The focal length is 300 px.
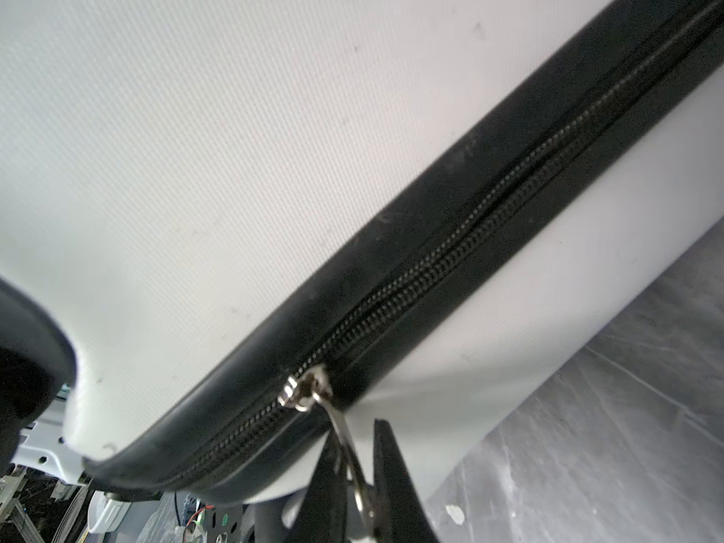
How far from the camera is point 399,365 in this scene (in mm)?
96

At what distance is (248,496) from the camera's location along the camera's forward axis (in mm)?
103

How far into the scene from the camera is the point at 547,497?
0.577ft

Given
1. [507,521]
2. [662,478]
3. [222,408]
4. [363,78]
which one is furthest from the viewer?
[507,521]

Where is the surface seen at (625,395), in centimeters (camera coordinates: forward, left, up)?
(17.1, -14.6, -6.4)

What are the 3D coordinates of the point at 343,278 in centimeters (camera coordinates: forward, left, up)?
(7.4, 0.4, -0.2)

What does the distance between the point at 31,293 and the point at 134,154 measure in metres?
0.04

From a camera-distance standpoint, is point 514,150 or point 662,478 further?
point 662,478

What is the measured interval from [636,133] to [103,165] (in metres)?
0.12

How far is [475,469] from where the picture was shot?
20.8 centimetres

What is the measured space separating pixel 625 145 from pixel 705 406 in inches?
5.87

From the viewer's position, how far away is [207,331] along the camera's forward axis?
7.3cm

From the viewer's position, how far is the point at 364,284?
7.6 cm

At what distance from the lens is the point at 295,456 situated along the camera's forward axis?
0.10m

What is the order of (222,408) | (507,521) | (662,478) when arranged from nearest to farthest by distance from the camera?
(222,408)
(662,478)
(507,521)

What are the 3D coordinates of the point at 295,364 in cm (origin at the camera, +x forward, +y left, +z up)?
(8.1, 1.7, -2.3)

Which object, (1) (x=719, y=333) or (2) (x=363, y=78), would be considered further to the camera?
(1) (x=719, y=333)

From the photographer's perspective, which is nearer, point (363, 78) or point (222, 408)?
point (363, 78)

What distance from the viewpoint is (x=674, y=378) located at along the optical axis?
161 millimetres

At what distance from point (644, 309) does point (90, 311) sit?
255 mm

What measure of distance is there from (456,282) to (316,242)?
0.128 feet

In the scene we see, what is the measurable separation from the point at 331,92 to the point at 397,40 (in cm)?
1.6

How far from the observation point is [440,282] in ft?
0.26
